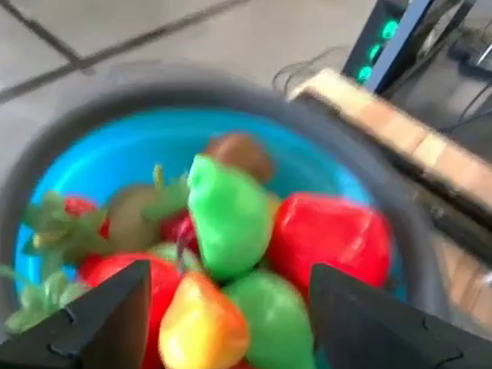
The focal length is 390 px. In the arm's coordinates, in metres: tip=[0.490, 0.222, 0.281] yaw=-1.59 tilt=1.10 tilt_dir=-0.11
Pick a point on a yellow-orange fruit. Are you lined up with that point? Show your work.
Yellow-orange fruit: at (205, 325)
Where the gripper would land, going straight down: (216, 320)
Error right in the picture ≈ -0.003 m
Error up in the picture ≈ -0.002 m
Picture right, in the arm's axes = (cos(yaw), sin(yaw)) = (cos(-1.59), sin(-1.59)) = (-0.019, -1.000)
Picture up, in the arm's axes = (-sin(yaw), cos(yaw)) = (1.000, -0.019)
Move = error right × picture right + error up × picture up = -0.003 × (-0.019, -1.000) + (-0.002) × (1.000, -0.019) = (-0.002, 0.003) m
Goal = tip + move = (0.490, 0.222) + (-0.002, 0.003) = (0.488, 0.225) m
Length of the move = √((-0.002)² + 0.003²) = 0.004 m
Lined up (within 0.02 m)? 0.004 < 0.02, so yes
